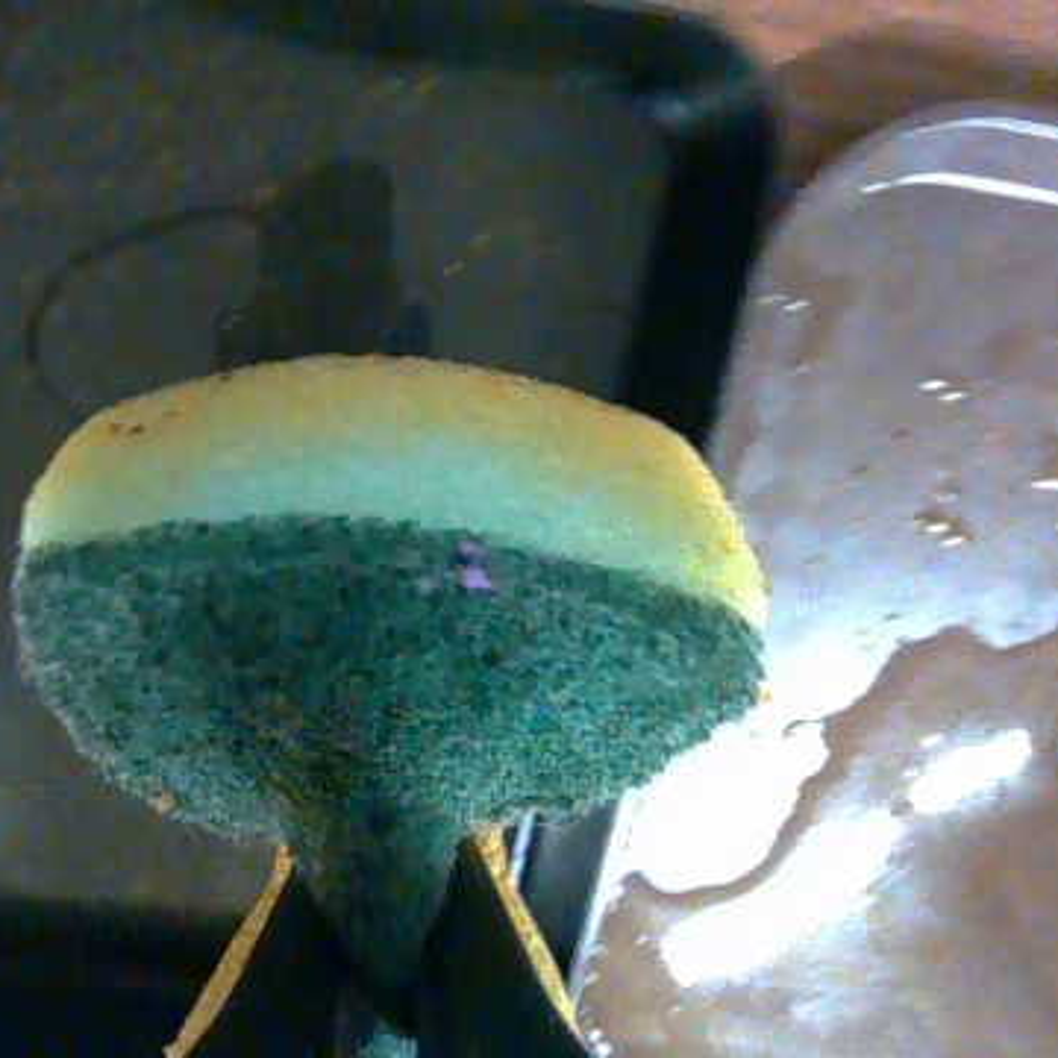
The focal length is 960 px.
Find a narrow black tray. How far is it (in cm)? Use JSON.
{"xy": [92, 192], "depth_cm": 21.2}
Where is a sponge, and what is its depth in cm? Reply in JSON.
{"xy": [392, 606], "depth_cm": 7.1}
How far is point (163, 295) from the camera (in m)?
0.22
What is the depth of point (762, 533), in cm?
25.0
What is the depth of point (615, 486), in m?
0.08
